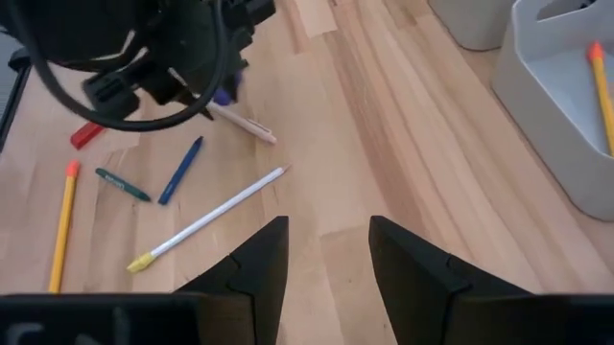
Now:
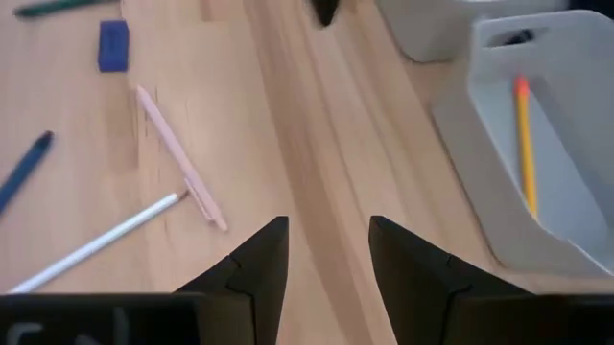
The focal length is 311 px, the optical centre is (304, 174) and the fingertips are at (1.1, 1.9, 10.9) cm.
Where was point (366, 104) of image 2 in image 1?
[429, 91]
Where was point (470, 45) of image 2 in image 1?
[512, 21]
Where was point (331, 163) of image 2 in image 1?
[401, 140]
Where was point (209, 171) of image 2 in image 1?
[304, 152]
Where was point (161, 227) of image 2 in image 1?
[271, 190]
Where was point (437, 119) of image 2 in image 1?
[498, 92]
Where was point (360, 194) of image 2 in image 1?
[428, 161]
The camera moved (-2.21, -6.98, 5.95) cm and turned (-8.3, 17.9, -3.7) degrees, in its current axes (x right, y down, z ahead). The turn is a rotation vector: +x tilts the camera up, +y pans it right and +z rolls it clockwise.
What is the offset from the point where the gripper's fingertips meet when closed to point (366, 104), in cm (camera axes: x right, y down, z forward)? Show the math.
Match in image 1: (429, 91)
Lens distortion: small
With the camera's turn undone = (429, 91) rotated by (8.3, -17.9, 3.7) degrees = (335, 54)
Shift in y = 54 - 104 = -50 px
Pixels from centre = 54 - 174 = -120 px
Depth = (focal length × move down - pixels from centre × move ahead) / shift = (311 × (-6.98) - (-120) × 5.95) / (-50) = (-2170.78 - (-714)) / (-50) = -1456.78 / (-50) = 29.1 cm
Right of the camera = (x - centre x) × depth / focal length = (366 - 304) × 29.1 / 311 = 5.8 cm
Down from the camera = (y - centre y) × depth / focal length = (104 - 174) × 29.1 / 311 = -6.5 cm
Offset = (right, down, depth) - fingertips = (5.8, -6.5, 29.1) - (1.1, 1.9, 10.9) = (4.7, -8.4, 18.2) cm
Between the fingers? no
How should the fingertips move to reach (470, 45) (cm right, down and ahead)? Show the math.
Match in image 1: (512, 21)
Lens distortion: small
With the camera's turn undone = (512, 21) rotated by (8.3, -17.9, 3.7) degrees = (412, -1)
Shift in x = 412 - 470 = -58 px
Pixels from centre = 412 - 304 = 108 px
Depth = (focal length × move right - pixels from centre × move ahead) / shift = (311 × (-2.21) - 108 × 5.95) / (-58) = (-687.31 - 642.6) / (-58) = -1329.91 / (-58) = 22.9 cm
Right of the camera ≈ 12.4 cm
Down from the camera ≈ -9.7 cm
Offset = (right, down, depth) - fingertips = (12.4, -9.7, 22.9) - (1.1, 1.9, 10.9) = (11.3, -11.6, 12.0) cm
Between the fingers? no
